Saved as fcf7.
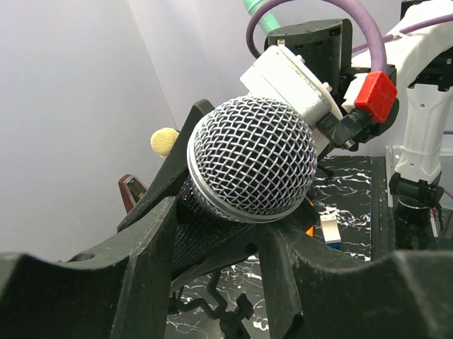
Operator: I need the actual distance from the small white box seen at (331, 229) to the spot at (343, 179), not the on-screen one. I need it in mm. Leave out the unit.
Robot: 253
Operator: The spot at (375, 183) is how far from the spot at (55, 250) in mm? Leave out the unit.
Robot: 866
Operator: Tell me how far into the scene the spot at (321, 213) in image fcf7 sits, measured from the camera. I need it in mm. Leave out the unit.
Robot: 716
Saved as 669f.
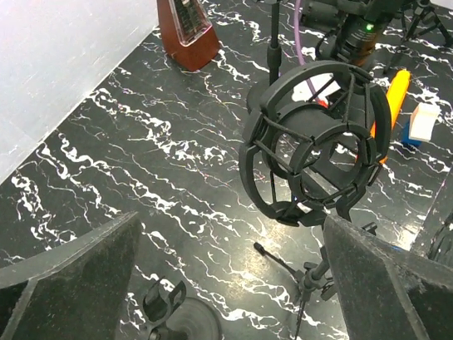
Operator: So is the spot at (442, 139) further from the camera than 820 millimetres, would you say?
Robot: No
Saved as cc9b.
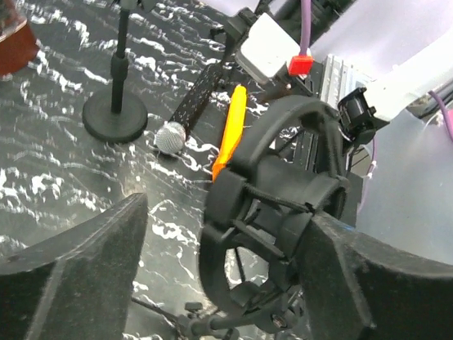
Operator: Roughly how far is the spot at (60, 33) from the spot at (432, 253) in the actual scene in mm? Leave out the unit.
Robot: 867
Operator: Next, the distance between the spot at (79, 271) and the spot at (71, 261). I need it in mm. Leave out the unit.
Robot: 5
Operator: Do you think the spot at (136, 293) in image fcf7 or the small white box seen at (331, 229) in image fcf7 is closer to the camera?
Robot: spot at (136, 293) in image fcf7
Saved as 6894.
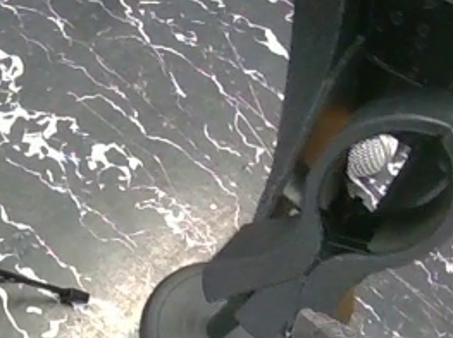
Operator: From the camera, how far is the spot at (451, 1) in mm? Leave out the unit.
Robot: 228
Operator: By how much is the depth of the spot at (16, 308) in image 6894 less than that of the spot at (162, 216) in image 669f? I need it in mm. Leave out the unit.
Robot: 99
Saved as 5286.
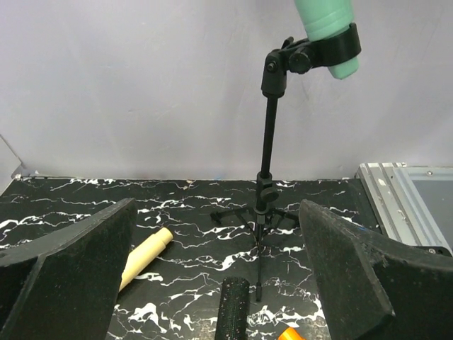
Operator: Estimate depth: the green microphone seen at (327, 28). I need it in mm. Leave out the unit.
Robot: 188
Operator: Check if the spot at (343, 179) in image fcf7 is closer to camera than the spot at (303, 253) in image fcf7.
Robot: No
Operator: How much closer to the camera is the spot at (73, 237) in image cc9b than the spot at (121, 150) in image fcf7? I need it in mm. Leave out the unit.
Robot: 803
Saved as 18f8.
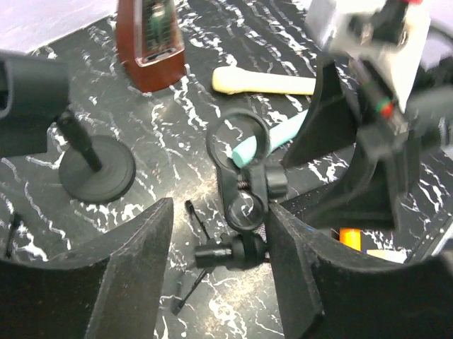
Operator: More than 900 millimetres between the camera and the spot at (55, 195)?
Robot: No
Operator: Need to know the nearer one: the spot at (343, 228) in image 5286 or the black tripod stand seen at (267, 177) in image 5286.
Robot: spot at (343, 228) in image 5286
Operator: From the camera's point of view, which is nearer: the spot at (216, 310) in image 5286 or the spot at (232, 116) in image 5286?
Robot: spot at (216, 310) in image 5286
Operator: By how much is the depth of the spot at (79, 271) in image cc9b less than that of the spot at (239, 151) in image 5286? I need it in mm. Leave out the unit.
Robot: 468
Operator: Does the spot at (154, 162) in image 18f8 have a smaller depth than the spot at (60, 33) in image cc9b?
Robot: Yes
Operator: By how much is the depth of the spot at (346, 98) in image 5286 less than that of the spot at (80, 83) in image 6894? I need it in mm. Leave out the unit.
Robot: 117
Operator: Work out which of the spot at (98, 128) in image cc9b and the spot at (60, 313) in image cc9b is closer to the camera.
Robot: spot at (60, 313) in image cc9b
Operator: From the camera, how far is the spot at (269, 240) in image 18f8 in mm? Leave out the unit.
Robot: 135
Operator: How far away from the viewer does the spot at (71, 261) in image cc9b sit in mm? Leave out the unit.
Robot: 73
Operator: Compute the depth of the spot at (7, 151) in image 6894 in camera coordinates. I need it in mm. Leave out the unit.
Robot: 538
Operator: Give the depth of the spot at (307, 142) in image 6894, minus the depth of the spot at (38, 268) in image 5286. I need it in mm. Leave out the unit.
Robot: 205
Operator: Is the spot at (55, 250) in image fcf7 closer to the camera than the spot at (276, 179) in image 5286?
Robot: No
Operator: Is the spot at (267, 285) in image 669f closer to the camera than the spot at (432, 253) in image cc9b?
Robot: Yes
